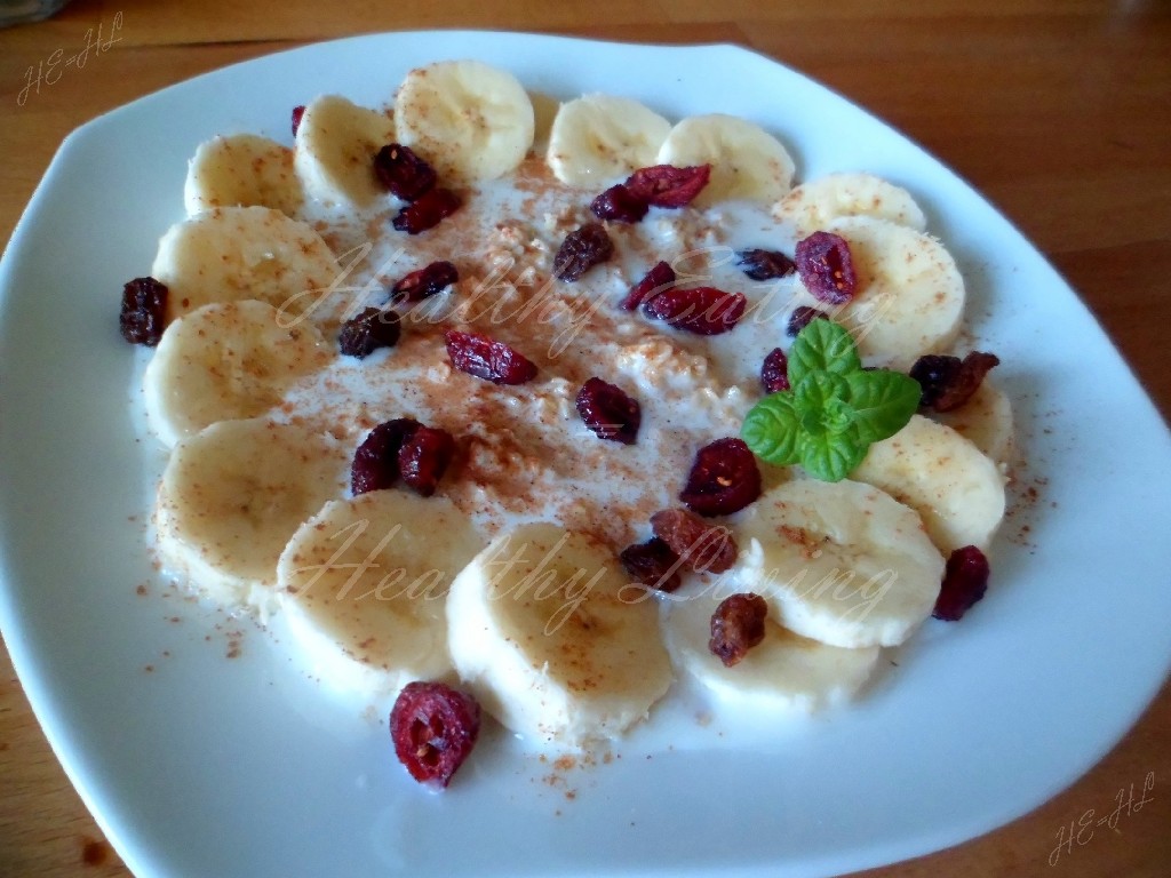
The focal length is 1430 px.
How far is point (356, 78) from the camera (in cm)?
31.3
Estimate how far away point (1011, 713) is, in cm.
21.7
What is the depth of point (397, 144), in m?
0.29
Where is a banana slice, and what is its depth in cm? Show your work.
Position in the image: (555, 636)
Opposite edges: (476, 558), (642, 718)
Apparent span = √((642 - 476)² + (718 - 558)²) = 231 px
True span ≈ 3.4 cm
Distance from the camera = focal length × true span / apparent span = 1430 × 3.4 / 231 = 21.0 cm
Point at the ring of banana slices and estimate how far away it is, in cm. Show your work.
Position in the image: (477, 524)
Opposite edges: (166, 330), (1004, 512)
Apparent span = √((1004 - 166)² + (512 - 330)²) = 858 px
True span ≈ 14.6 cm
Distance from the camera = focal length × true span / apparent span = 1430 × 14.6 / 858 = 24.3 cm
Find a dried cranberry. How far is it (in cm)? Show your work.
Position in the image: (433, 731)
Opposite edges: (432, 784), (435, 683)
Apparent span = √((435 - 432)² + (784 - 683)²) = 101 px
True span ≈ 1.5 cm
Distance from the camera = focal length × true span / apparent span = 1430 × 1.5 / 101 = 21.2 cm
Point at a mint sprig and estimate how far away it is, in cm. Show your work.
Position in the image: (829, 406)
Opposite edges: (751, 448), (901, 374)
Apparent span = √((901 - 751)² + (448 - 374)²) = 167 px
True span ≈ 2.7 cm
Distance from the camera = focal length × true span / apparent span = 1430 × 2.7 / 167 = 23.1 cm
